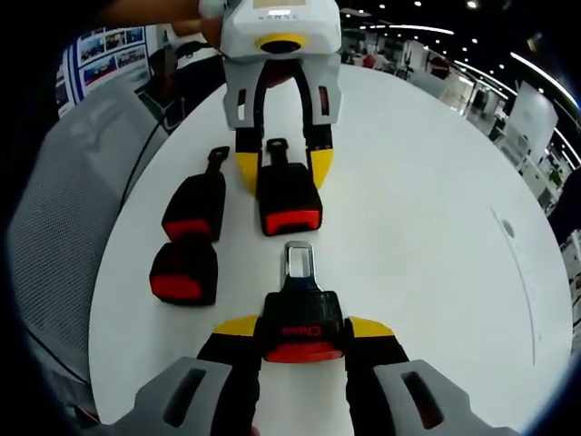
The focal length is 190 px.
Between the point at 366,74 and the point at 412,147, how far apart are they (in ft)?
3.009

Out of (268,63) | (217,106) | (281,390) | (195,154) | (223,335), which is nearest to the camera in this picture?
(223,335)

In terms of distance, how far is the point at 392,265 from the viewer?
16.0 centimetres

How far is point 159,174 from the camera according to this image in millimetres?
229

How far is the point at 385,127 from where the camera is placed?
32.9cm

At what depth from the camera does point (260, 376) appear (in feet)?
0.346

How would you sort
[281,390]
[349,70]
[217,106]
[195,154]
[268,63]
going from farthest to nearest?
[349,70]
[217,106]
[195,154]
[268,63]
[281,390]

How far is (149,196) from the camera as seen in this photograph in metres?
0.203

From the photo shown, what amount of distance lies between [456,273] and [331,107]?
214 mm

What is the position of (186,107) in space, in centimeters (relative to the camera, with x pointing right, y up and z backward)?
(-96.9, 104.2, -127.3)

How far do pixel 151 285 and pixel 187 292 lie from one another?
0.034m

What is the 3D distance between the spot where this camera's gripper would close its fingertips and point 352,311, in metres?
0.043

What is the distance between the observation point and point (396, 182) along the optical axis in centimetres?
22.7

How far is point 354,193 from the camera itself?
210 mm

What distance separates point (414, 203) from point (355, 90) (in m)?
0.509

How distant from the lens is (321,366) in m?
0.111

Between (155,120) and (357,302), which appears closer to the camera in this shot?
(357,302)

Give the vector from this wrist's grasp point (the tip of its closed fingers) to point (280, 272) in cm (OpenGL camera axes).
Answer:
(-1.7, 2.2, -3.0)

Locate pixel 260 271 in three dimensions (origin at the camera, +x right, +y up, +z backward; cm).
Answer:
(-2.9, -3.8, -15.6)

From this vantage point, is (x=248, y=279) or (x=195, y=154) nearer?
(x=248, y=279)

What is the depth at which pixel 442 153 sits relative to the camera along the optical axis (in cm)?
29.9

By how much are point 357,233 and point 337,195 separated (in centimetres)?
5.1

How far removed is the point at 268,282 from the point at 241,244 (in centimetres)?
4.4

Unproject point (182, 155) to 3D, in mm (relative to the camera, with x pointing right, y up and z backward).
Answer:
(-181, 110, -254)

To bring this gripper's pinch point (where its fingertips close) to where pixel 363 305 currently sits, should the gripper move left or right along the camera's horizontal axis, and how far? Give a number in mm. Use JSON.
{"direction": "right", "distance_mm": 51}

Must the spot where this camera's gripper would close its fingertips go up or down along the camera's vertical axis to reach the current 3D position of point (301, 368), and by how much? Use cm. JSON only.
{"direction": "down", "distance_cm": 4.1}

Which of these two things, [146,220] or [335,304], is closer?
[335,304]
